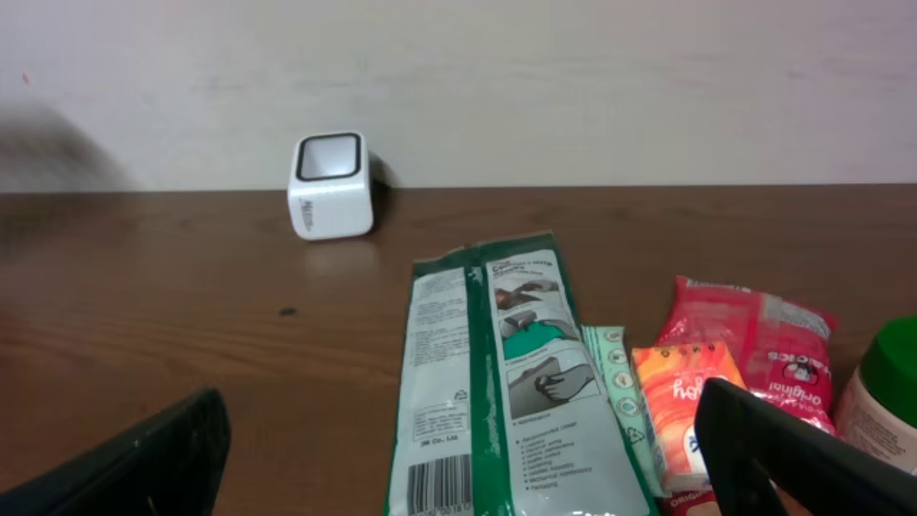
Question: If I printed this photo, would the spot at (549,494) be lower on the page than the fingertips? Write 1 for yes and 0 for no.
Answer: 1

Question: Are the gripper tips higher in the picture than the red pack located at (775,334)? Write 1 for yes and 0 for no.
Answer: 0

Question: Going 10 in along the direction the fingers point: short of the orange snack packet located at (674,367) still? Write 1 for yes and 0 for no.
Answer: 0

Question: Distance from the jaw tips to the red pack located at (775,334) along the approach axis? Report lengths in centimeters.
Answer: about 17 cm

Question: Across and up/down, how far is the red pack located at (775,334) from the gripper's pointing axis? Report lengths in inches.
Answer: right 8 in; down 4 in

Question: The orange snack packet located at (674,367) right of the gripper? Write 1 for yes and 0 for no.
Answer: 1

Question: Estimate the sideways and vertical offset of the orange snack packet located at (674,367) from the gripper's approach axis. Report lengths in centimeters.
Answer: right 12 cm; down 9 cm

